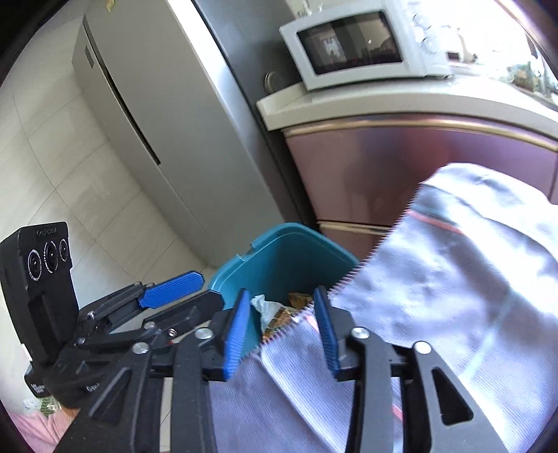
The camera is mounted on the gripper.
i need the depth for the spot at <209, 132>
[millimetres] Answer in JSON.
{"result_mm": 502}

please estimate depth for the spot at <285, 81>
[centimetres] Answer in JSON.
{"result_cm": 54.2}

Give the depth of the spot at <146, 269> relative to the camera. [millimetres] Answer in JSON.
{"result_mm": 1199}

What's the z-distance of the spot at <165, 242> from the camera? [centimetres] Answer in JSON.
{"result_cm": 130.0}

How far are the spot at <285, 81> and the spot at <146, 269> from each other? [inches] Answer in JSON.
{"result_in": 51.5}

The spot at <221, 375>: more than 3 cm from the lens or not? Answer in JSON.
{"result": true}

